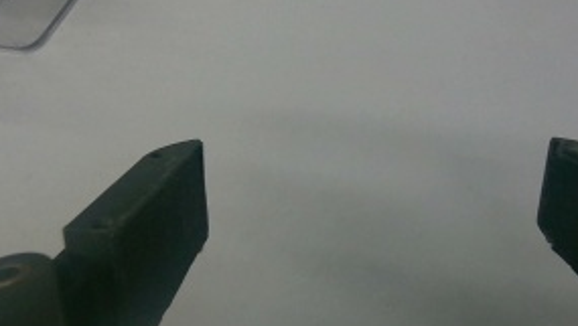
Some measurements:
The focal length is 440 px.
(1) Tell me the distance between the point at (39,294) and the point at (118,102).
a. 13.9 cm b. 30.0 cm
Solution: a
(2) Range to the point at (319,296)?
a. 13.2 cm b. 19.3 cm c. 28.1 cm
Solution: a
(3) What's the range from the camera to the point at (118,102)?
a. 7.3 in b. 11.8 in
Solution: a
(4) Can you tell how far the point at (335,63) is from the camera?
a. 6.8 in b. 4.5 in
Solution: a
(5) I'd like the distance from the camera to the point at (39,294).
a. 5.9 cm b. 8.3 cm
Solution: a
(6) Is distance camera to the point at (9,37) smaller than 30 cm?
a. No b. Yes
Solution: b
